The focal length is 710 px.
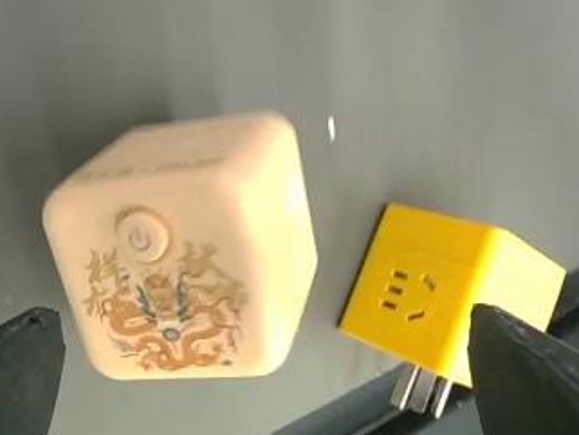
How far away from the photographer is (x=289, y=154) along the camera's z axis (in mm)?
177

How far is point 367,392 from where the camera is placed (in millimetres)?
333

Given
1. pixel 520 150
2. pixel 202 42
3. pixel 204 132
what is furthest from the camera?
pixel 520 150

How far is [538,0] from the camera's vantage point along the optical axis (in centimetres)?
35.2

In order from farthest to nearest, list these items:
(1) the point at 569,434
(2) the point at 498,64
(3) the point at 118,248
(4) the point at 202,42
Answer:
(2) the point at 498,64 → (4) the point at 202,42 → (3) the point at 118,248 → (1) the point at 569,434

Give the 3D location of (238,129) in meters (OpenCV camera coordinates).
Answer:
(-0.013, -0.022, 0.177)

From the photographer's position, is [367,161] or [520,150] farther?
[520,150]

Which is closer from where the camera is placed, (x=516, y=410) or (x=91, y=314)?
(x=516, y=410)

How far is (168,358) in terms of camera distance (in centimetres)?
16.8

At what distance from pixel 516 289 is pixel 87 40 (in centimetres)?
18.3

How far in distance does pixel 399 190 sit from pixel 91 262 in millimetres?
180

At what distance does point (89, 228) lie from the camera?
6.21 inches

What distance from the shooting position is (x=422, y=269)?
28.1cm

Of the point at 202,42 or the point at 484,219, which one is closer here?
the point at 202,42

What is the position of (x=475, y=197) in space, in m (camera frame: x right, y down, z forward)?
(0.090, -0.010, 0.348)

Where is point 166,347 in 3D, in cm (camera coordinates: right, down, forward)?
(-2.9, 3.1, 16.7)

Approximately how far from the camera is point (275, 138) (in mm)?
171

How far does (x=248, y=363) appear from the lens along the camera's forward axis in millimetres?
167

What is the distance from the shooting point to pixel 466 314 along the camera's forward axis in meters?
0.26

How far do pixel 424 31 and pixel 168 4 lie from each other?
125 mm

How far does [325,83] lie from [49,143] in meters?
0.11

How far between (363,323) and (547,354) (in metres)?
0.18

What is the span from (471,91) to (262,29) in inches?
4.91
